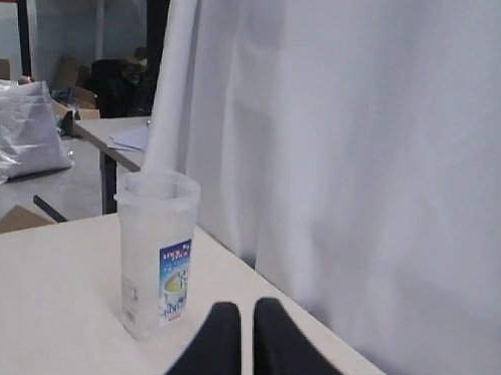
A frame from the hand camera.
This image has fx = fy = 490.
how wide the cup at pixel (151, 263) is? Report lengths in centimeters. 7.0 cm
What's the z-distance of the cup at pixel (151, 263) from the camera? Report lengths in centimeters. 49.7 cm
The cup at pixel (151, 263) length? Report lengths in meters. 0.178 m
